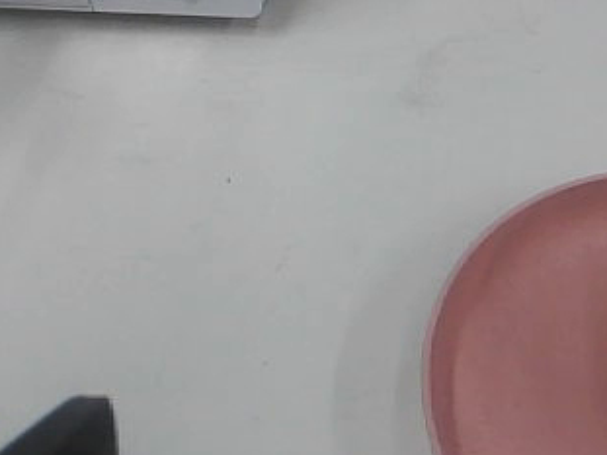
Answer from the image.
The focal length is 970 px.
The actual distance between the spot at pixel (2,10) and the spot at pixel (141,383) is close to 271 mm.
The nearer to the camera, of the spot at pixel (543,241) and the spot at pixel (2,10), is the spot at pixel (543,241).
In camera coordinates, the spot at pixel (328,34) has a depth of 536 mm.
